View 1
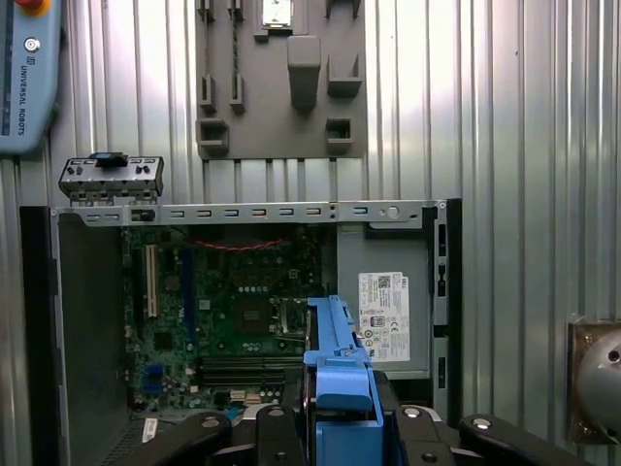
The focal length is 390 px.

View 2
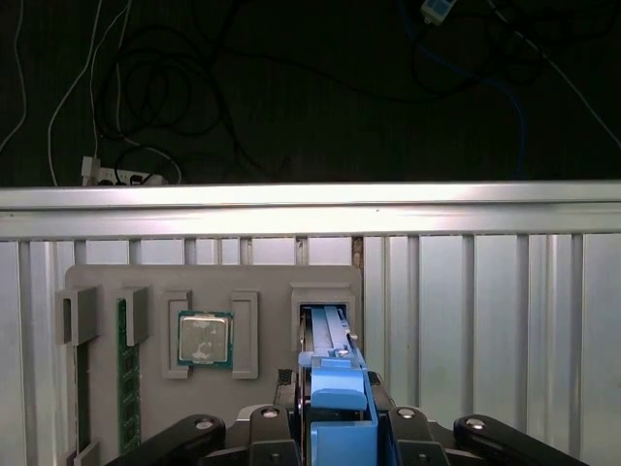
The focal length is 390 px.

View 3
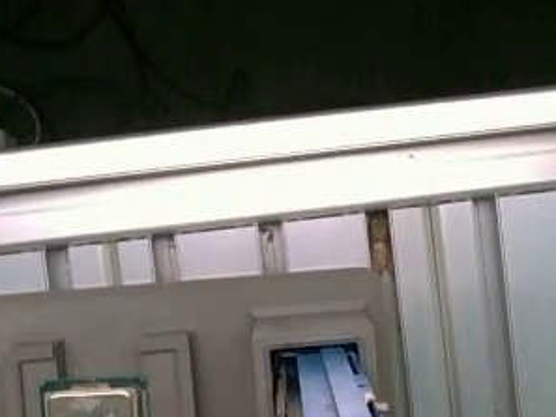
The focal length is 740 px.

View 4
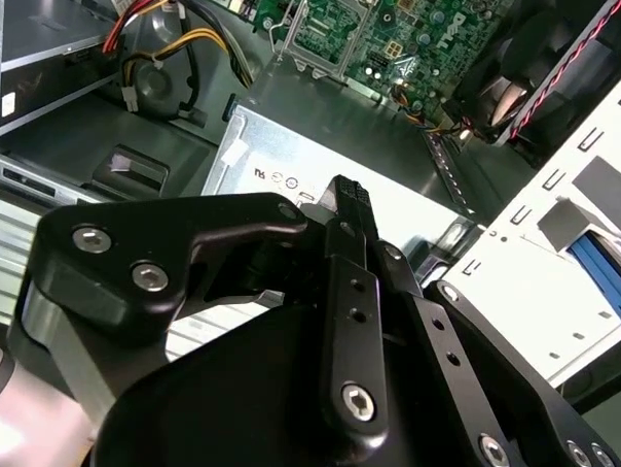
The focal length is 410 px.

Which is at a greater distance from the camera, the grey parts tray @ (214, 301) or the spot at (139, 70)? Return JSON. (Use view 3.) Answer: {"answer": "spot at (139, 70)"}
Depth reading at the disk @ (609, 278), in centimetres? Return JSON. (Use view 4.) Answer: {"answer_cm": 31.4}
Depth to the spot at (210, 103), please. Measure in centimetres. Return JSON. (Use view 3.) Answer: {"answer_cm": 110.4}
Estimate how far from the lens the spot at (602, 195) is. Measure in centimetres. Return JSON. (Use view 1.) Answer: {"answer_cm": 48.7}
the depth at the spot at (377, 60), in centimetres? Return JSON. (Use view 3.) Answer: {"answer_cm": 109.6}
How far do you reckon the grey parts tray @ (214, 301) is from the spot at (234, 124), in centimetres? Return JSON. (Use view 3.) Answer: {"answer_cm": 6.6}
